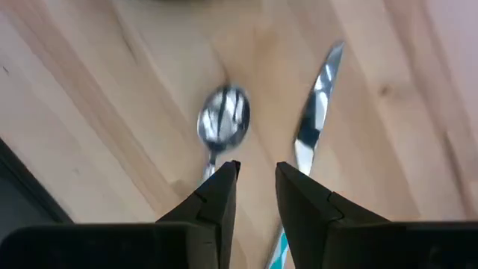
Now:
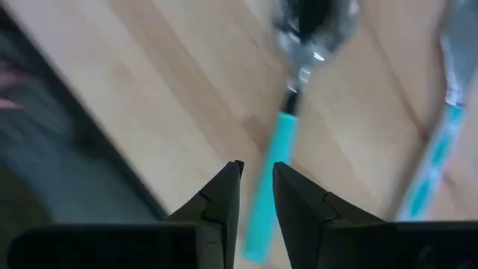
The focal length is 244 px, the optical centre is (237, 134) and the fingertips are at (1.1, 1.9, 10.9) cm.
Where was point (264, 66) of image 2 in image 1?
[191, 148]
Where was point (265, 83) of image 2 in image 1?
[191, 159]
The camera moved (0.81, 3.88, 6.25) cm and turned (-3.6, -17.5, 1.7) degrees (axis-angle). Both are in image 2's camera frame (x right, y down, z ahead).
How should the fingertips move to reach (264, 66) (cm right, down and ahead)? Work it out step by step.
In image 1: (191, 148)
Lens distortion: small
With the camera's turn undone = (191, 148) rotated by (3.6, 17.5, -1.7) degrees = (266, 133)
Parallax in y = 133 - 66 = 67 px
Pixels from centre = 133 - 134 = -1 px
Depth = (focal length * move down - pixels from centre * move ahead) / parallax = (244 * 3.88 - (-1) * 6.25) / 67 = (946.72 - (-6.25)) / 67 = 952.97 / 67 = 14.2 cm
Right of the camera = (x - centre x) * depth / focal length = (264 - 237) * 14.2 / 244 = 1.6 cm
Down from the camera = (y - centre y) * depth / focal length = (66 - 134) * 14.2 / 244 = -4.0 cm
From the fingertips = (right, down, depth) - fingertips = (1.6, -4.0, 14.2) - (1.1, 1.9, 10.9) = (0.5, -5.9, 3.3) cm
Between the fingers? no
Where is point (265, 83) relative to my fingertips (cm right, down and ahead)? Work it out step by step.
In image 1: (191, 159)
Lens distortion: small
With the camera's turn undone = (191, 159) rotated by (3.6, 17.5, -1.7) degrees = (267, 144)
Parallax in y = 144 - 83 = 61 px
Pixels from centre = 144 - 134 = 10 px
Depth = (focal length * move down - pixels from centre * move ahead) / parallax = (244 * 3.88 - 10 * 6.25) / 61 = (946.72 - 62.5) / 61 = 884.22 / 61 = 14.5 cm
Right of the camera = (x - centre x) * depth / focal length = (265 - 237) * 14.5 / 244 = 1.7 cm
Down from the camera = (y - centre y) * depth / focal length = (83 - 134) * 14.5 / 244 = -3.0 cm
From the fingertips = (right, down, depth) - fingertips = (1.7, -3.0, 14.5) - (1.1, 1.9, 10.9) = (0.6, -4.9, 3.6) cm
Between the fingers? no
